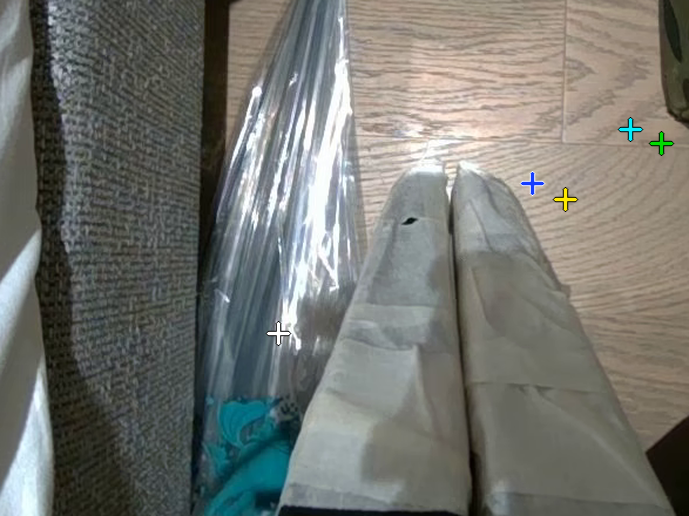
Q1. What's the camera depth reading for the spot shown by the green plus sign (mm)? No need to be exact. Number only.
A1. 582

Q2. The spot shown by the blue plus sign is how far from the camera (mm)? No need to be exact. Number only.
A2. 592

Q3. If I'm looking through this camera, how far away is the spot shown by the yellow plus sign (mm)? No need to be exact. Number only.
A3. 589

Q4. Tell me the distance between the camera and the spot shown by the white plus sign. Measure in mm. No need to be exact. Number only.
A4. 532

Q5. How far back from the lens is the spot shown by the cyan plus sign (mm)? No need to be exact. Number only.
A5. 584

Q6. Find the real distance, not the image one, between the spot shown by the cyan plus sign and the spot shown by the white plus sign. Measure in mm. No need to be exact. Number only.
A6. 314

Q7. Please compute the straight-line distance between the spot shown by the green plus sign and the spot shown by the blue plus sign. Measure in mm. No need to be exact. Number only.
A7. 105

